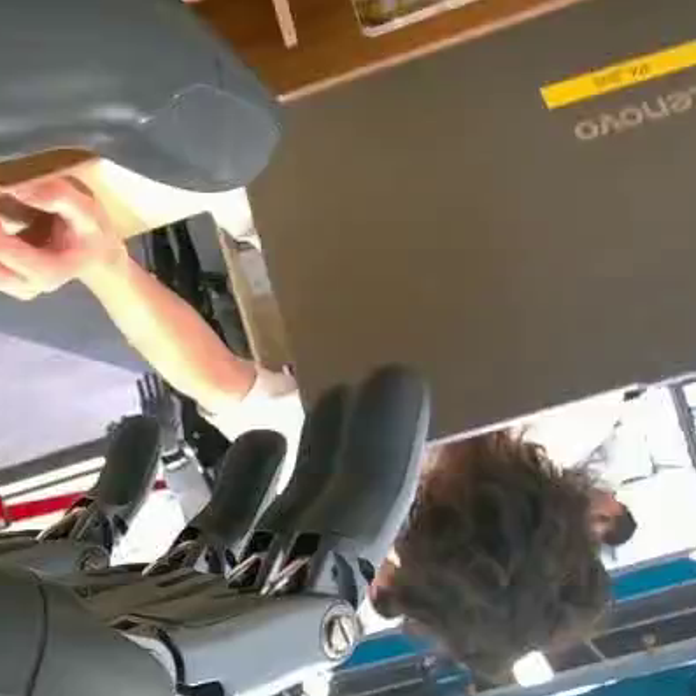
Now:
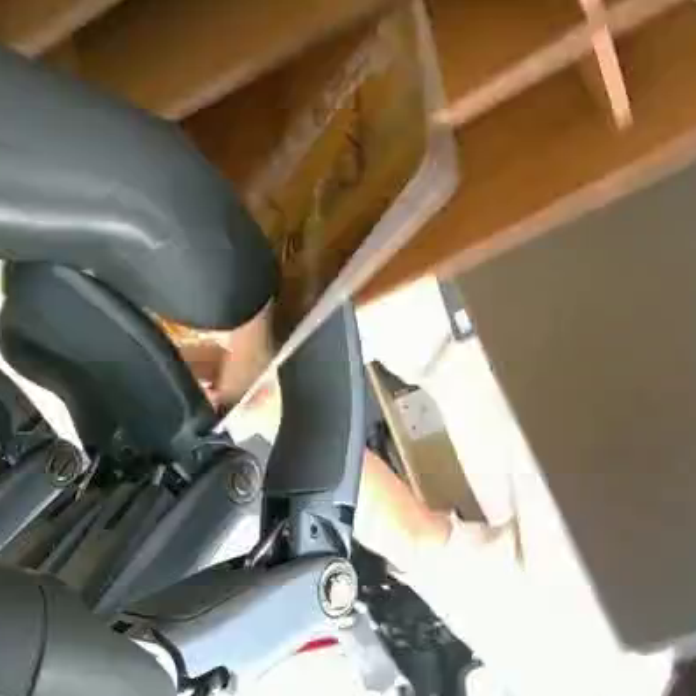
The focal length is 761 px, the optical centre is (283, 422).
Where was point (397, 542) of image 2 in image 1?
[211, 390]
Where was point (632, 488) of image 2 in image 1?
[347, 346]
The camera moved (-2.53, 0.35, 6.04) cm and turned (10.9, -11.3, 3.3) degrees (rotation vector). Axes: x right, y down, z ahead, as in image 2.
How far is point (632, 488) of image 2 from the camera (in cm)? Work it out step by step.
Same point in image 1: (347, 346)
Lens distortion: small
Without the rotation = (347, 346) rotated by (-10.9, 11.3, -3.3) degrees = (502, 483)
Shift in x = 502 − 632 = -130 px
Pixels from centre = 502 − 283 = 219 px
Depth = (focal length × move right − pixels from centre × move ahead) ÷ shift = (761 × (-2.53) − 219 × 6.04) ÷ (-130) = (-1925.33 − 1322.76) ÷ (-130) = -3248.09 ÷ (-130) = 25.0 cm
